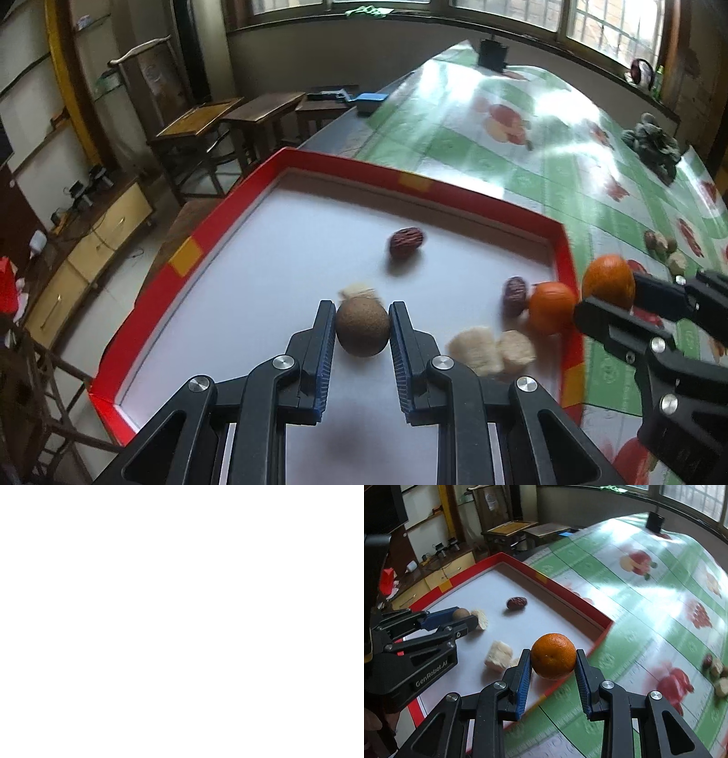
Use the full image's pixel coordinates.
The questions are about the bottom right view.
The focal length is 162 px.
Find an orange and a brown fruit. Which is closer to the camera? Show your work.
Orange: at (553, 656), depth ≈ 10.3 cm
Brown fruit: at (460, 614), depth ≈ 16.4 cm
Comparison: 10.3 < 16.4
Closer to the camera: orange
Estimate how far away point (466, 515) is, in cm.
146.0
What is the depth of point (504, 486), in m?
1.272
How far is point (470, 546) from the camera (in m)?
1.489
